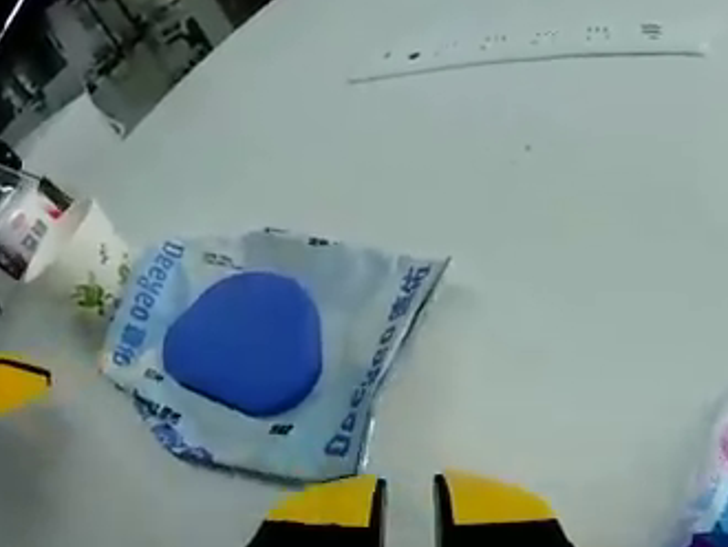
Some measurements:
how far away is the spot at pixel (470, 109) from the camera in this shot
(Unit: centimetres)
Maybe 28.0 cm.
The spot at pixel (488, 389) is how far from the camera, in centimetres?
Around 16.5 cm.
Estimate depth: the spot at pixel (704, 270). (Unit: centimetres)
The depth is 14.9 cm.
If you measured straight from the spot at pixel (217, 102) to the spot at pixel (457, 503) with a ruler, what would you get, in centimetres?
Somewhere around 53.7 cm.
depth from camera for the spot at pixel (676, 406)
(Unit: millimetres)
The depth is 127 mm.
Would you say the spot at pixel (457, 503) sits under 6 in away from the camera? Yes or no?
yes
